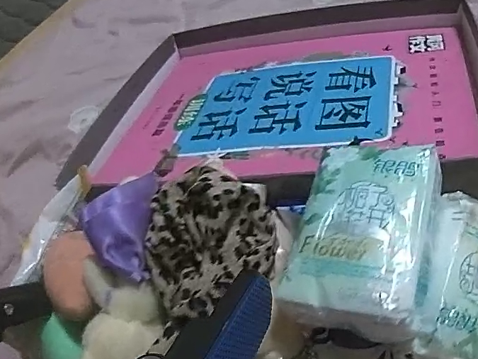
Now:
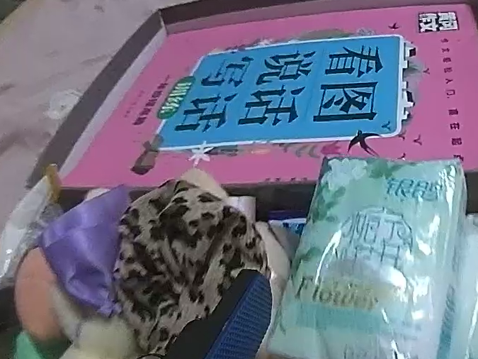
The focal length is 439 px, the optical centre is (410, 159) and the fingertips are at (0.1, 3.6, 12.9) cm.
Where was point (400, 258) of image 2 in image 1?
[384, 220]
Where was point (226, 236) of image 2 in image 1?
[242, 211]
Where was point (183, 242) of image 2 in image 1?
[205, 215]
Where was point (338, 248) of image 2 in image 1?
[334, 213]
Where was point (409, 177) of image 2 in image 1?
[392, 159]
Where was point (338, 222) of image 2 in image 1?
[334, 194]
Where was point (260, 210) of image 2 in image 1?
[269, 196]
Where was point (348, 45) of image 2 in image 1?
[346, 65]
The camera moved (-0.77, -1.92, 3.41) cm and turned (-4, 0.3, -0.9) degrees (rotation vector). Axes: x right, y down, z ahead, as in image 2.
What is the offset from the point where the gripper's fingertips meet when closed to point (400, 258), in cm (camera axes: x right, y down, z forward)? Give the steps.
Same point in image 1: (384, 220)
Lens distortion: small
With the camera's turn undone = (384, 220) rotated by (4, -0.3, 0.9) degrees = (381, 189)
Shift in y = 189 - 258 = -69 px
Pixels from centre = 189 - 159 = 30 px
Depth = (focal length · move down - pixels from centre · move ahead) / shift = (439 · (-1.92) - 30 · 3.41) / (-69) = (-842.88 - 102.3) / (-69) = -945.18 / (-69) = 13.7 cm
Right of the camera = (x - centre x) · depth / focal length = (400 - 410) · 13.7 / 439 = -0.3 cm
Down from the camera = (y - centre y) · depth / focal length = (258 - 159) · 13.7 / 439 = 3.1 cm
From the fingertips = (right, down, depth) - fingertips = (-0.3, 3.1, 13.7) - (0.1, 3.6, 12.9) = (-0.4, -0.5, 0.8) cm
Between the fingers? maybe
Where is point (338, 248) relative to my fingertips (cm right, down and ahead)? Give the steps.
Same point in image 1: (334, 213)
Lens distortion: small
With the camera's turn undone = (334, 213) rotated by (4, -0.3, 0.9) degrees = (331, 181)
Shift in y = 181 - 248 = -67 px
Pixels from centre = 181 - 159 = 22 px
Depth = (focal length · move down - pixels from centre · move ahead) / shift = (439 · (-1.92) - 22 · 3.41) / (-67) = (-842.88 - 75.02) / (-67) = -917.9 / (-67) = 13.7 cm
Right of the camera = (x - centre x) · depth / focal length = (338 - 410) · 13.7 / 439 = -2.2 cm
Down from the camera = (y - centre y) · depth / focal length = (248 - 159) · 13.7 / 439 = 2.8 cm
From the fingertips = (right, down, depth) - fingertips = (-2.2, 2.8, 13.7) - (0.1, 3.6, 12.9) = (-2.3, -0.8, 0.8) cm
Between the fingers? maybe
